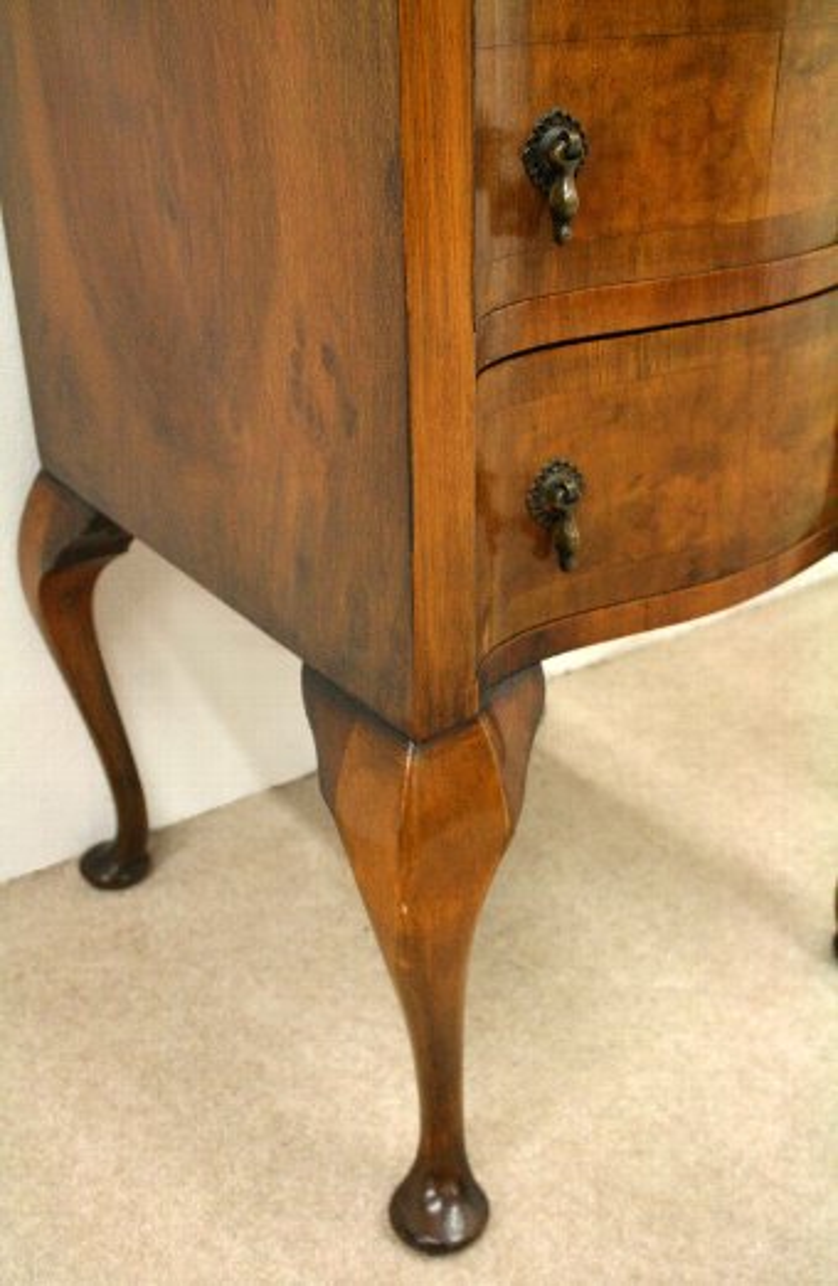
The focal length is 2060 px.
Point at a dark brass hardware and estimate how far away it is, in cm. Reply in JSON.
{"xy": [558, 166], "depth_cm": 95.4}
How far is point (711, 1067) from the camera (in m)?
1.362
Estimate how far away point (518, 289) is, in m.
0.990
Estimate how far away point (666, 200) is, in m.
1.017
